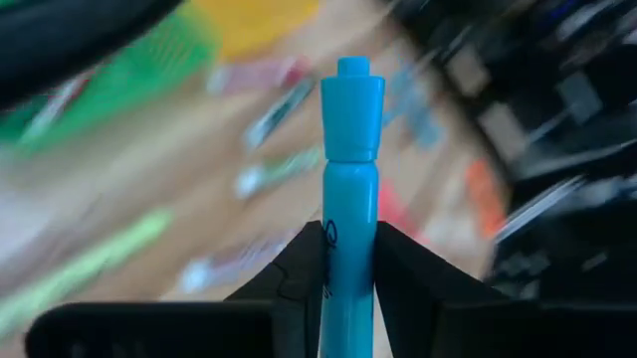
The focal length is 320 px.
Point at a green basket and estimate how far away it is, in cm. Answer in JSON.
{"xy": [151, 66], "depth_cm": 26.9}
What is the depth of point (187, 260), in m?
0.242
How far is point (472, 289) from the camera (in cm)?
6.2
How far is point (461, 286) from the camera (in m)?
0.063
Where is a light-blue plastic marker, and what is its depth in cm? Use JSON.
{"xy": [352, 89], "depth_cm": 8.4}
